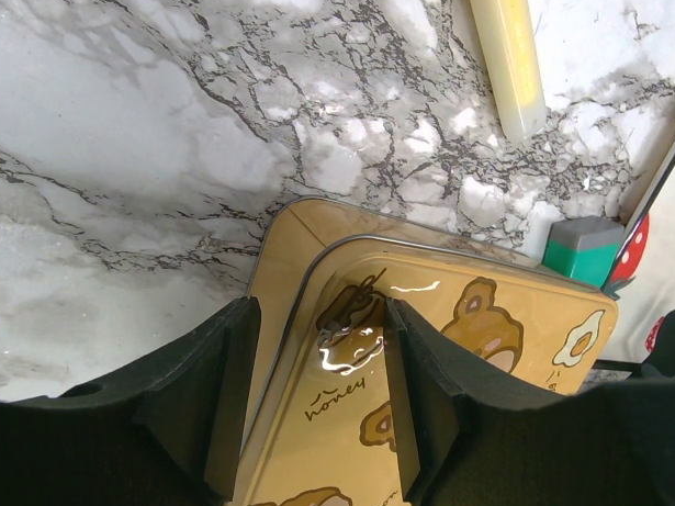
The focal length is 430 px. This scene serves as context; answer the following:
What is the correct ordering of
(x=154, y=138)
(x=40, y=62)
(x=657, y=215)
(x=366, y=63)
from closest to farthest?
(x=40, y=62), (x=154, y=138), (x=366, y=63), (x=657, y=215)

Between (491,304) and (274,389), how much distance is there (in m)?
0.092

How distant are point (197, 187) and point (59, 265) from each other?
0.185 ft

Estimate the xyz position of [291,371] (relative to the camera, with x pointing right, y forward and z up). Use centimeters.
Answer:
(-1.6, 14.7, -4.1)

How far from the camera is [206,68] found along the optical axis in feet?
0.495

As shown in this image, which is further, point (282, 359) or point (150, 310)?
point (150, 310)

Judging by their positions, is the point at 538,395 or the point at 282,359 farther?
the point at 282,359

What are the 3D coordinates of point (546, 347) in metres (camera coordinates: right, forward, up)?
(0.101, 0.206, -0.046)

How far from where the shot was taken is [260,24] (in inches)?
6.00

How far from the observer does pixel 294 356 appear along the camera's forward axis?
146mm

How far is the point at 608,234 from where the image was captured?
0.852ft

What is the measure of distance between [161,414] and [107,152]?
11.1cm

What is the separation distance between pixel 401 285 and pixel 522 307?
6.9cm

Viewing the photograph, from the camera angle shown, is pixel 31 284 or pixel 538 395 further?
pixel 31 284

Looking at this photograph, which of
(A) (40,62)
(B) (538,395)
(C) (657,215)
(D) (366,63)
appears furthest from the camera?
(C) (657,215)

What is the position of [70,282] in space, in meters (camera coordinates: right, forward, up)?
(-0.100, 0.159, -0.011)

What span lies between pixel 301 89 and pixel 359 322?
9.2 cm

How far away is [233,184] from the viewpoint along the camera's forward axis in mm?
171

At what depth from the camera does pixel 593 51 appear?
22.4 centimetres

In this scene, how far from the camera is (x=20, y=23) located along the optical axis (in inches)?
4.94

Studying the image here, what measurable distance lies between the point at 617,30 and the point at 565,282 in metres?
0.139

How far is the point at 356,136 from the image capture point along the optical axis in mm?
186

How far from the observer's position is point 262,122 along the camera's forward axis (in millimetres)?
166
